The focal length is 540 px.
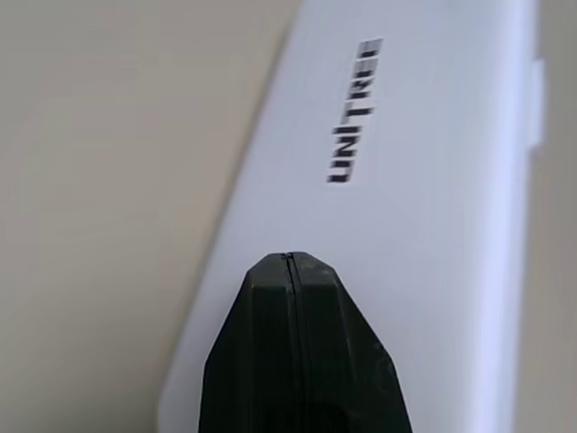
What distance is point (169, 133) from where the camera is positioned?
210 millimetres

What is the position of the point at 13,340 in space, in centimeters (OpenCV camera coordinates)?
(-8.6, 3.9, 16.1)

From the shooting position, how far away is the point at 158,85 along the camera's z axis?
8.75 inches

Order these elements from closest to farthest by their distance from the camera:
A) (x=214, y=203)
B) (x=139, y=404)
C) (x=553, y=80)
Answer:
(x=139, y=404), (x=214, y=203), (x=553, y=80)

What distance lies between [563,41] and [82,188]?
22.0 cm

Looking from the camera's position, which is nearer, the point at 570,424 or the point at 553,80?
the point at 570,424

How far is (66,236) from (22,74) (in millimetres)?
81

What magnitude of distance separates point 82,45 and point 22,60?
0.03 metres

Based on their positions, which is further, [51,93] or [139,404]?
[51,93]

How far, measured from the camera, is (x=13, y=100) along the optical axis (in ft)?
0.69

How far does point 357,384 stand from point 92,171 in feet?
0.49

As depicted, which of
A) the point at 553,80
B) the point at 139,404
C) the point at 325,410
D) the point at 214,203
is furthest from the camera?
the point at 553,80

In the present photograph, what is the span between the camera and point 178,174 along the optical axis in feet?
0.65

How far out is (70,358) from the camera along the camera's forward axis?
0.16 m

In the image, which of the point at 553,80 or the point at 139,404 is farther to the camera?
the point at 553,80

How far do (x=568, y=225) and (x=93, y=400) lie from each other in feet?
0.57

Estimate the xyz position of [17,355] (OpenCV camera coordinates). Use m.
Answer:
(-0.084, 0.043, 0.158)

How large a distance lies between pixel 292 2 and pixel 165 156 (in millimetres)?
104

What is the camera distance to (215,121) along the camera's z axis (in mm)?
214

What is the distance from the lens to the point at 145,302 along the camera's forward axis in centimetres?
17.2

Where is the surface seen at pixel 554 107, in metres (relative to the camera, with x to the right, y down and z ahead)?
(0.110, -0.045, 0.236)

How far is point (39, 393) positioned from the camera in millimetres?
153

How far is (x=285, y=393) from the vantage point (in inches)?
2.97
